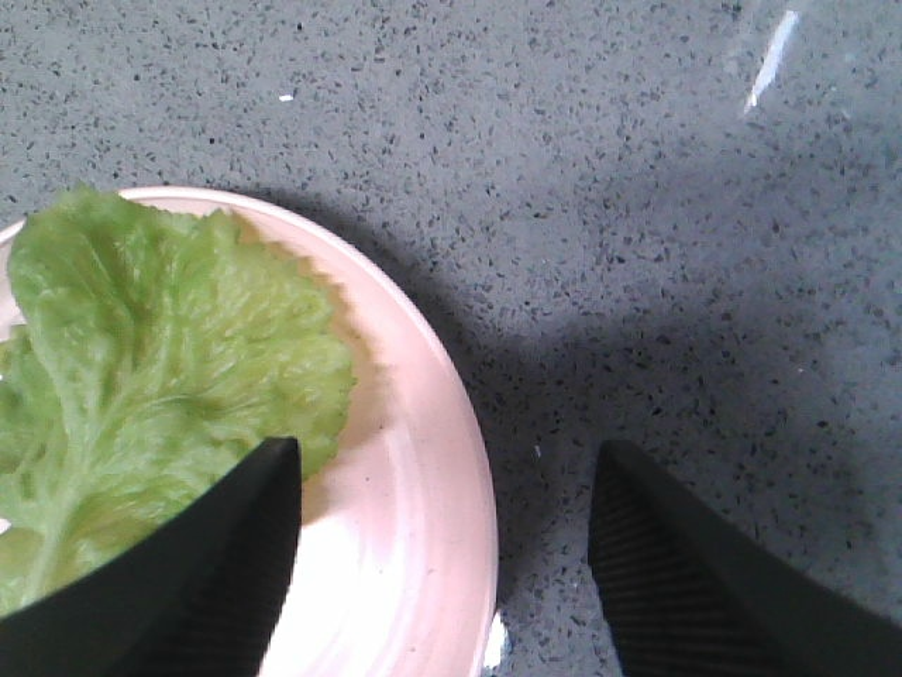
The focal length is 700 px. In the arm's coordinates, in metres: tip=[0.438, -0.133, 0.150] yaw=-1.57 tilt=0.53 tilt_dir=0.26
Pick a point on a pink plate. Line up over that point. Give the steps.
Pink plate: at (396, 570)
Spot straight below the gripper: (480, 464)
Offset right in the image ≈ -0.025 m
Offset up in the image ≈ -0.030 m
Image right, in the arm's axes = (cos(yaw), sin(yaw)) = (cos(-1.57), sin(-1.57)) = (0.001, -1.000)
Image up, in the arm's axes = (-sin(yaw), cos(yaw)) = (1.000, 0.001)
Move = offset right × image right + offset up × image up = -0.025 × (0.001, -1.000) + (-0.030) × (1.000, 0.001) = (-0.030, 0.025) m
New position = tip + move = (0.438, -0.133) + (-0.030, 0.025) = (0.408, -0.108) m
Length of the move = √((-0.030)² + 0.025²) = 0.039 m
Lined up to begin with (within 0.02 m)? 0.039 ≥ 0.02, so no
